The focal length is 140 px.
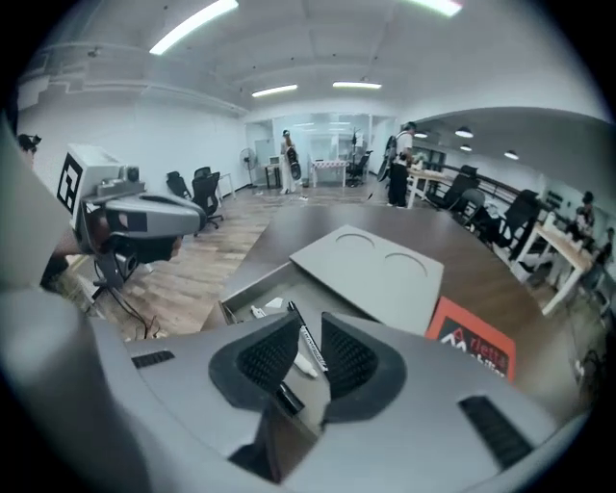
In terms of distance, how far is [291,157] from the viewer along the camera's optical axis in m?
3.418

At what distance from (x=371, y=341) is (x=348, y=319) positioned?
0.094 ft

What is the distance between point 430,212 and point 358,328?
717mm

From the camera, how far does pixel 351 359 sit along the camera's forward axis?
7.1cm

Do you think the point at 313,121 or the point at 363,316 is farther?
the point at 313,121

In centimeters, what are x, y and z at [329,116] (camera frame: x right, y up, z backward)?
(54.1, 377.1, -342.9)

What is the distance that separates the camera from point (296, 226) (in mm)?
444

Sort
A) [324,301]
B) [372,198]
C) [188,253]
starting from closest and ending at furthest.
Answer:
1. [324,301]
2. [188,253]
3. [372,198]

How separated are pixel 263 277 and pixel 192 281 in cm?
156.3

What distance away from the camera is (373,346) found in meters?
0.061

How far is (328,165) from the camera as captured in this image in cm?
382.5

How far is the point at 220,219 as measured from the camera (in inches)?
100.76

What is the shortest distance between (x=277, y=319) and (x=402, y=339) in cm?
7.5

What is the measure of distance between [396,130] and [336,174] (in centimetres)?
236.5

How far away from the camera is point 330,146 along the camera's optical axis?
154.25 inches

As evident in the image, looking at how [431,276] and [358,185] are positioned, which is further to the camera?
[358,185]

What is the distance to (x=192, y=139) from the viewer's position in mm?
2467

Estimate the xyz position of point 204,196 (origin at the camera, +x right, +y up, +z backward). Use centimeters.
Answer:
(-155.0, 69.2, -178.3)

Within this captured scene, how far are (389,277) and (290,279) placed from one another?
17.0cm

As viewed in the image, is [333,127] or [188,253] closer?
[188,253]

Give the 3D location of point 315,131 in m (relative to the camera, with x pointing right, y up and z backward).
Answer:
(0.121, 3.408, -3.735)

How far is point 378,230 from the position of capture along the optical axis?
41.2 cm

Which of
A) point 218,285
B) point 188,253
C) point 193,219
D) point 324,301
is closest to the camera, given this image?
point 193,219
